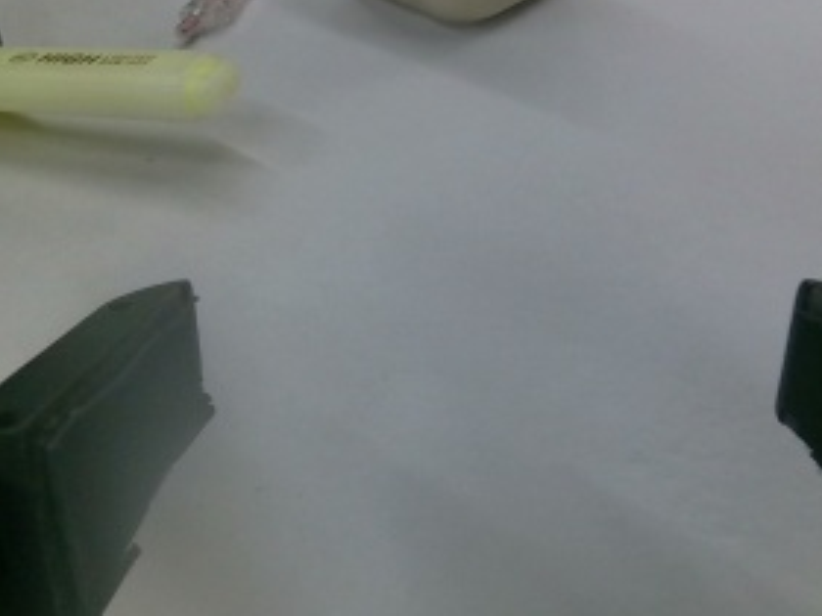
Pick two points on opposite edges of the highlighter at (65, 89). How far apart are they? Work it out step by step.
Real span ≈ 1.8 cm
Edge pixels: (64, 112), (68, 51)
Apparent span = sqrt((68 - 64)^2 + (112 - 51)^2) = 61 px
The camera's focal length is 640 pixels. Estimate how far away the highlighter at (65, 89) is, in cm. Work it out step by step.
Depth = focal length * real span / apparent span = 640 * 1.8 / 61 = 18.9 cm
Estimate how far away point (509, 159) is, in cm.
20.0
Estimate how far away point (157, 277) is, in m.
0.167
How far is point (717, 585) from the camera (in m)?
0.117
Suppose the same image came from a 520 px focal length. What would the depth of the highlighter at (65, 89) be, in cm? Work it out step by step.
Depth = focal length * real span / apparent span = 520 * 1.8 / 61 = 15.3 cm
